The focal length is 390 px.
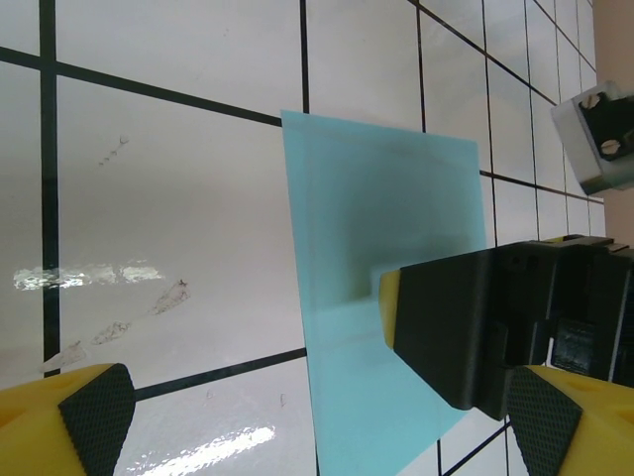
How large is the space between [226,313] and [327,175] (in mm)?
81

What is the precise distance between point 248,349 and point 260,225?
0.162ft

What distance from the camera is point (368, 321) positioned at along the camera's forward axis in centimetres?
20.2

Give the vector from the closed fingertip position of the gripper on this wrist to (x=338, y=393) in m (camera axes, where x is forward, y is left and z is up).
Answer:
(0.092, -0.010, -0.038)

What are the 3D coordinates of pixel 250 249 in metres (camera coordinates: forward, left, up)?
(0.156, 0.026, -0.004)

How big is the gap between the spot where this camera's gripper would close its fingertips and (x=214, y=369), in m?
0.064

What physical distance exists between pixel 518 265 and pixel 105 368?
0.126 m

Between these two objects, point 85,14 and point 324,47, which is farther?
point 324,47

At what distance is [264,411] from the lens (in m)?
0.157

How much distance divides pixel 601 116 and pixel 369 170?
0.102 meters

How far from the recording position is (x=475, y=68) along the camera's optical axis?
0.304 meters

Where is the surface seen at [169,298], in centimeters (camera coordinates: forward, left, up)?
(13.3, 5.0, -2.0)

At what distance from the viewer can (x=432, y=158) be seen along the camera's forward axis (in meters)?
0.253

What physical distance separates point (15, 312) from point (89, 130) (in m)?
0.056

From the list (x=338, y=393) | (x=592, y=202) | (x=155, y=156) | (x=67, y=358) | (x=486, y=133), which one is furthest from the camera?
(x=592, y=202)

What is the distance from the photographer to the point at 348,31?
20.3 cm

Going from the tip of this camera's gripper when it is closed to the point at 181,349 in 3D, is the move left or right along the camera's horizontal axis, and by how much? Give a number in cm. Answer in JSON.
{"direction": "left", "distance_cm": 4.8}

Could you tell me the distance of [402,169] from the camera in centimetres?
23.0

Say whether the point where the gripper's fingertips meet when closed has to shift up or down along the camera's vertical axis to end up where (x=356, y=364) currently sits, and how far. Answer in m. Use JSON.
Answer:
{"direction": "down", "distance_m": 0.027}

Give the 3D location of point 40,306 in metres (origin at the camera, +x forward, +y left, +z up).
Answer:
(0.108, 0.077, -0.019)

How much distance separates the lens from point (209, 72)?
0.147 metres

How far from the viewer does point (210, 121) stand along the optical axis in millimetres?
147

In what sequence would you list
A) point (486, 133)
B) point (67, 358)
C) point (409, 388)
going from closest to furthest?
point (67, 358) < point (409, 388) < point (486, 133)

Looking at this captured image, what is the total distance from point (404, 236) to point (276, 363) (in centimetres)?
10.8

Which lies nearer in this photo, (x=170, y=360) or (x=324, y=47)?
(x=170, y=360)

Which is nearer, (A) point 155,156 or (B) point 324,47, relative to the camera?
(A) point 155,156

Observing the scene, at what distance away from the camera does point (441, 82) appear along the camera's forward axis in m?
0.266
